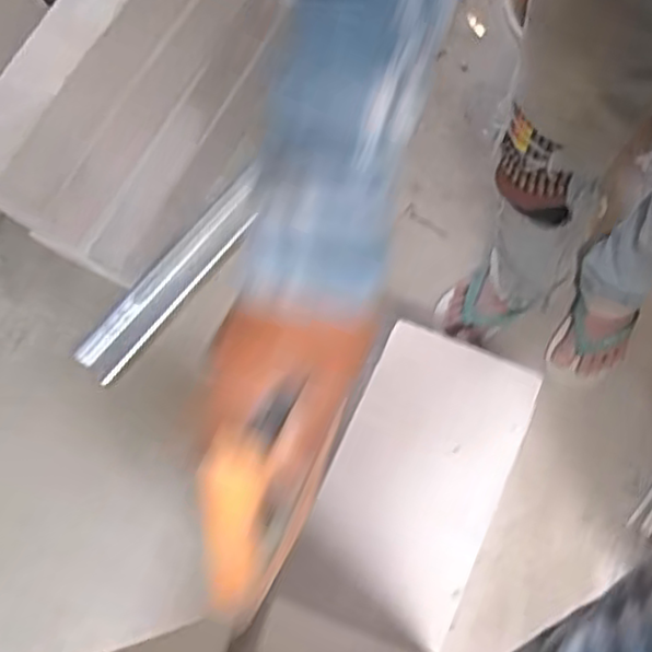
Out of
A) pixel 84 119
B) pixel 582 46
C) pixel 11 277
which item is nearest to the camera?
pixel 582 46

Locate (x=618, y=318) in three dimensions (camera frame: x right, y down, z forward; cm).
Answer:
(47.9, -1.3, 116.3)

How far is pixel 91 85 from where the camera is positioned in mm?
1056

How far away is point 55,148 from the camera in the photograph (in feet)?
3.431

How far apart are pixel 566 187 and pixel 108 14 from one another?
68.7cm

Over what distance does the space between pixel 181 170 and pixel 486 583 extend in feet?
2.718

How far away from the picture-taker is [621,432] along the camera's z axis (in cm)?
113.6

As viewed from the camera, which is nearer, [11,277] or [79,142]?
[79,142]

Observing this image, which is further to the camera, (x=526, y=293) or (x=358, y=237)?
(x=526, y=293)

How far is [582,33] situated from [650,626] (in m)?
0.518

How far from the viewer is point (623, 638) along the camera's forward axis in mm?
187

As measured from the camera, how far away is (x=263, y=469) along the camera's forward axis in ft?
1.142

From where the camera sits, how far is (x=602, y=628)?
0.195 m

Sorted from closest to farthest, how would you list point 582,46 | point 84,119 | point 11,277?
point 582,46
point 84,119
point 11,277

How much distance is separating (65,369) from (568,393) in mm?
868

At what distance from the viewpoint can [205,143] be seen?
4.325ft

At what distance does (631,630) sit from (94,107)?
3.435 ft

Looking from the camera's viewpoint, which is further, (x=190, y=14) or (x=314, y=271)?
(x=190, y=14)

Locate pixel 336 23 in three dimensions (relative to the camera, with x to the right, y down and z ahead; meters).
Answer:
(0.006, -0.135, 0.324)

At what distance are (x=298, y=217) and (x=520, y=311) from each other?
0.885 meters

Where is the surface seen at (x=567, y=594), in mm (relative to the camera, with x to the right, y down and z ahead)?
(361, 393, 1098)

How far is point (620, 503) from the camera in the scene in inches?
43.61

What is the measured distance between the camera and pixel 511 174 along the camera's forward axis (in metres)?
0.737
